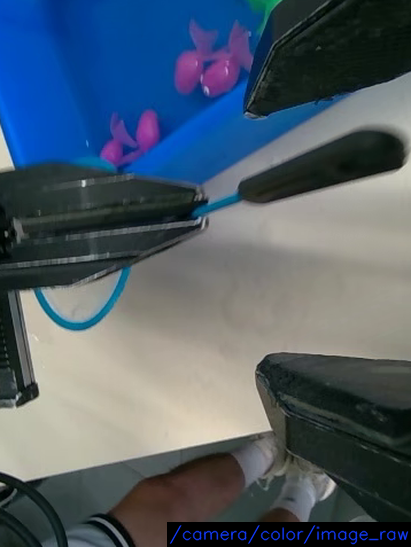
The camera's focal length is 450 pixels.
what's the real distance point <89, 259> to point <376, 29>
About 84 mm.
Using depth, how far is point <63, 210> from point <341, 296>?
About 171 mm.
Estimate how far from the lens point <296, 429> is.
About 70 mm.
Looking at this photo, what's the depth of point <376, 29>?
About 65 mm.
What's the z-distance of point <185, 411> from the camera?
About 333 mm.
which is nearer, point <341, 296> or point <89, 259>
Point <89, 259>.
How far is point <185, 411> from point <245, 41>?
About 246 mm.
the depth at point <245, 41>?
About 227 mm.
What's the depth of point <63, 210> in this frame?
About 119 mm.
